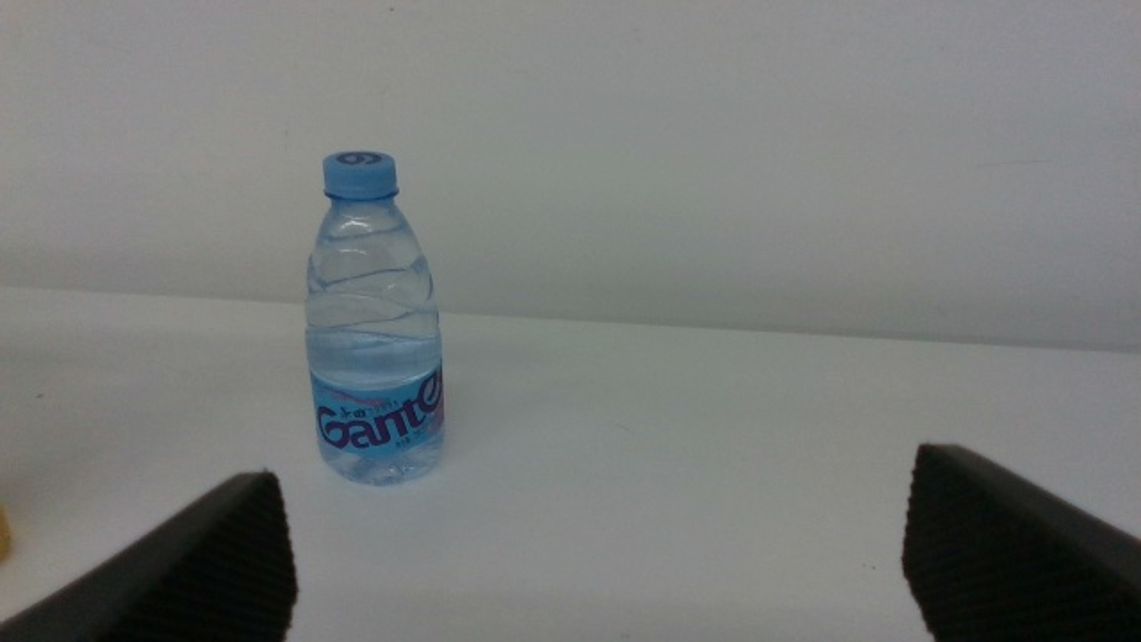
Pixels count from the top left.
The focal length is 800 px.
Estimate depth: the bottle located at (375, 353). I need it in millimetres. 395
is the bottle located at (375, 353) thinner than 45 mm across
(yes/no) no
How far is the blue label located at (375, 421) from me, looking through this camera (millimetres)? 407
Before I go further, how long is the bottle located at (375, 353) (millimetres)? 171
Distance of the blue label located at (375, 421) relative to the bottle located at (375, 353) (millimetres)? 37
